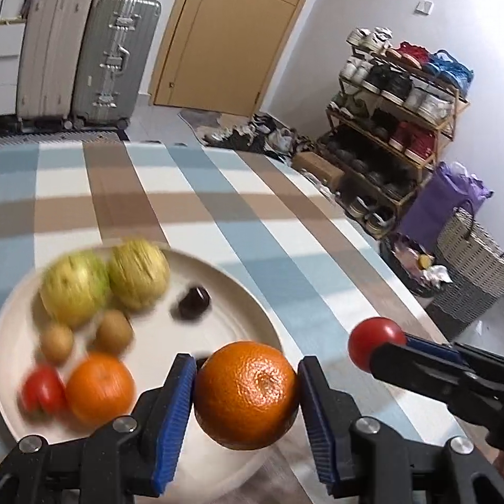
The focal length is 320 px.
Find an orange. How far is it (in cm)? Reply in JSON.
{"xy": [244, 390], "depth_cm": 10.5}
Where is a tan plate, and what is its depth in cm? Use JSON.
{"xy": [209, 470], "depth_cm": 16.5}
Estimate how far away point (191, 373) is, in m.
0.12
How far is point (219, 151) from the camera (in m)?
0.52
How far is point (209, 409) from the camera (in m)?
0.10
